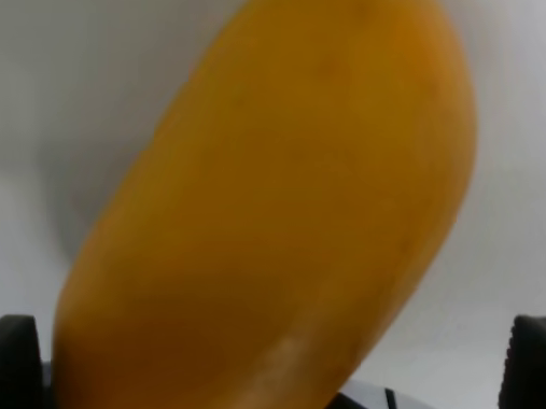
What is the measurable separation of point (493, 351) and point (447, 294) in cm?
2.7

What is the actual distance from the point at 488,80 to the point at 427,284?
0.061 metres

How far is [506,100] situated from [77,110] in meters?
0.100

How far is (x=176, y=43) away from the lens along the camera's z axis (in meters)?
0.146

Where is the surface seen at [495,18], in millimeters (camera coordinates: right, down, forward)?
(46, -38, 137)

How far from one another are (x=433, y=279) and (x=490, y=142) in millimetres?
43

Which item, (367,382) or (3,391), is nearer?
(3,391)

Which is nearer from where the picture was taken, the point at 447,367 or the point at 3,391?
the point at 3,391

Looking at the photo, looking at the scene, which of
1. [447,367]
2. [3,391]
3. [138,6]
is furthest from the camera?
[447,367]

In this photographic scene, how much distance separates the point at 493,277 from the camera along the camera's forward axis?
0.579 feet

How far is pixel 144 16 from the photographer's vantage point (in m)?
0.143

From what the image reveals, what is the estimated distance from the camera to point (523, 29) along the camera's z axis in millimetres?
138

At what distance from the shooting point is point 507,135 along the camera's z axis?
0.498 ft

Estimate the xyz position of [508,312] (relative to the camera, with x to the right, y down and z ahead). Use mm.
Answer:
(65, 30, 183)

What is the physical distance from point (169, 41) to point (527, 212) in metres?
0.095

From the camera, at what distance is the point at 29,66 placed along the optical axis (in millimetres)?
153

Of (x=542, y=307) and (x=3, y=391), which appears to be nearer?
(x=3, y=391)

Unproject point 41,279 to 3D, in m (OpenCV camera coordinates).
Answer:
(-0.069, 0.022, 0.194)

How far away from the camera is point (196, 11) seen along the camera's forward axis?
142 mm

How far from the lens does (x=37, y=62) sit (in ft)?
0.501

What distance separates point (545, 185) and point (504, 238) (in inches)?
0.69

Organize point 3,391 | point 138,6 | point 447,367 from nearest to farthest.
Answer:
point 3,391 → point 138,6 → point 447,367

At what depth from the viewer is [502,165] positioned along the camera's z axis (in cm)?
15.7
